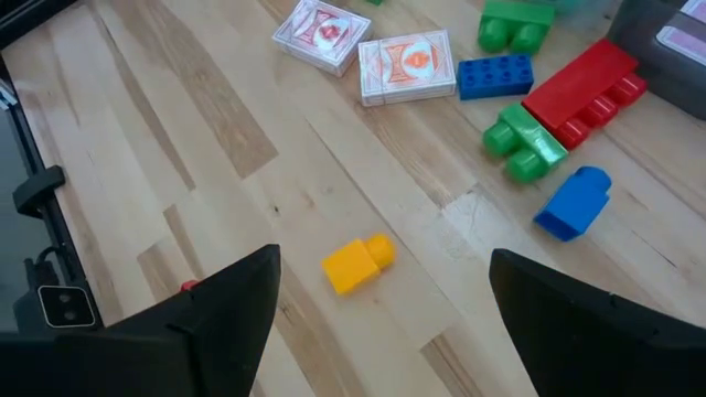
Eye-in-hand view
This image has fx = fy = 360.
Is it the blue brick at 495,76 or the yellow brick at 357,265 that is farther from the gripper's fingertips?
The blue brick.
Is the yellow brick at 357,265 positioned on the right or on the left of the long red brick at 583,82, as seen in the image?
Left.
